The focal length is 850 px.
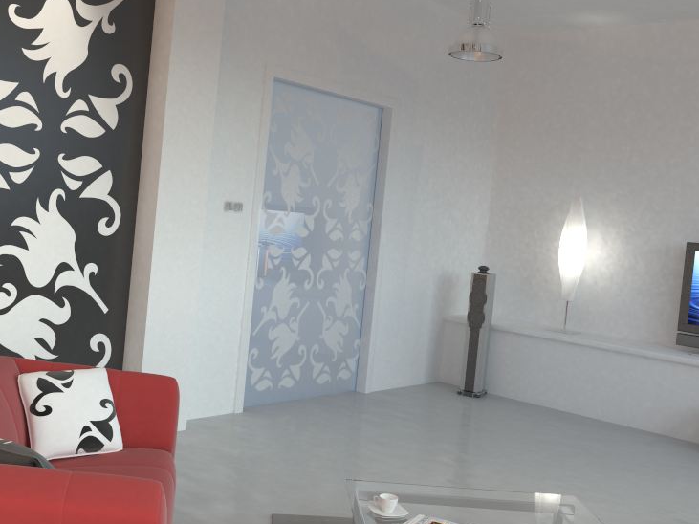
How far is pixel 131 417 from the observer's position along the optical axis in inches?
151

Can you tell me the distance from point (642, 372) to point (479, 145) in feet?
8.89

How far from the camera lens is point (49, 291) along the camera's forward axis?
4.96m

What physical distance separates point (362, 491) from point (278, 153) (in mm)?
3239

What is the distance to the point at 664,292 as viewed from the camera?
7.52 m

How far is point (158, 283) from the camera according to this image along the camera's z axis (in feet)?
17.4

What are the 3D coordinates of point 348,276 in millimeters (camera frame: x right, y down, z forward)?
(-9, 125, 7198)

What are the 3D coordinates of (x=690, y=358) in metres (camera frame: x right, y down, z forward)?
(2.71, 0.76, 6.79)

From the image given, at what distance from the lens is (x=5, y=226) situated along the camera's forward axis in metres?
4.71

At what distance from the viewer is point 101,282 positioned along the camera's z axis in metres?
5.23

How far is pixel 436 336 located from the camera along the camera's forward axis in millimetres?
8161

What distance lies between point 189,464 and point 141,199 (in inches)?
65.6

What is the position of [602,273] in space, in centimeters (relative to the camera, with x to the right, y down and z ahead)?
(234, 11, 788)

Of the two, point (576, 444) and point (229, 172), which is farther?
point (576, 444)

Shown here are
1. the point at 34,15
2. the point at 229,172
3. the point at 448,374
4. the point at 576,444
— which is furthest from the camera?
the point at 448,374

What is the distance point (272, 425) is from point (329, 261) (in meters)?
1.58

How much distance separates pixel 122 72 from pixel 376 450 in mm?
2900

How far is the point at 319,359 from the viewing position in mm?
7028

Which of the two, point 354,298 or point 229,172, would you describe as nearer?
point 229,172

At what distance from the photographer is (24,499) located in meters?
2.31

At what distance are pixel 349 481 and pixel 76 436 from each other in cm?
123

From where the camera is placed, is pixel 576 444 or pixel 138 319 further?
pixel 576 444

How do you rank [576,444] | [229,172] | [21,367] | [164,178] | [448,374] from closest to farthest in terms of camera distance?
[21,367] → [164,178] → [229,172] → [576,444] → [448,374]
